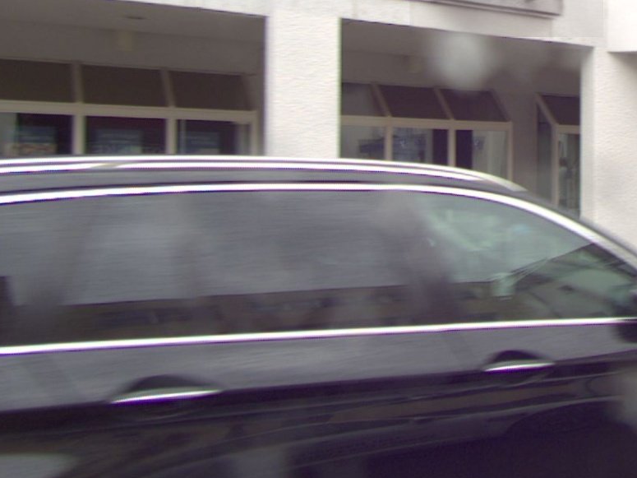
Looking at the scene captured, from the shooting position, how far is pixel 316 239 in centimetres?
248

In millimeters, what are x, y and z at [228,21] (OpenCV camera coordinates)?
(-1013, -2404, 9551)

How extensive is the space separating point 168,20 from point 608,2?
527 cm

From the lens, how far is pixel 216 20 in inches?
376

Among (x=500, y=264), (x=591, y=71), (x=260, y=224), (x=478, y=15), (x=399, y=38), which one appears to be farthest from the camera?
(x=399, y=38)

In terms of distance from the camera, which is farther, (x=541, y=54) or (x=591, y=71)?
(x=541, y=54)

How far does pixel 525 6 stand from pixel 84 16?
5.15 metres

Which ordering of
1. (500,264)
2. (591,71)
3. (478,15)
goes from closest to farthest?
1. (500,264)
2. (478,15)
3. (591,71)

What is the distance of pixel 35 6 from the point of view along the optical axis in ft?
30.1

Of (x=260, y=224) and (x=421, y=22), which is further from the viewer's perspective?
(x=421, y=22)

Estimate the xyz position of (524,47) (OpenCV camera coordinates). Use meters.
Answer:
(2.80, -2.51, 10.65)

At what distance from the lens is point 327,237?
2.49 metres

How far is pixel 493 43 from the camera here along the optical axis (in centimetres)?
1037

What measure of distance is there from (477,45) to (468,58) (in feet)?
3.68

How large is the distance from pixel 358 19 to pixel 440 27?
3.38 feet

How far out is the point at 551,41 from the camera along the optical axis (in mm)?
10023

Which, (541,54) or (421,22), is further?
(541,54)

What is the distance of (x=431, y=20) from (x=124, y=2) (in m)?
3.16

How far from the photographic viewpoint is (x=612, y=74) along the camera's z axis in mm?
9599

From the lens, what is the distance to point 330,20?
832cm

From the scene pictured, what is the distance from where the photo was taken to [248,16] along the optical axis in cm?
918

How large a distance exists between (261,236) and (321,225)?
1.25 m

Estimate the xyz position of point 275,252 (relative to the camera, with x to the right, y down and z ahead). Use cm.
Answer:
(-16, 5, 347)
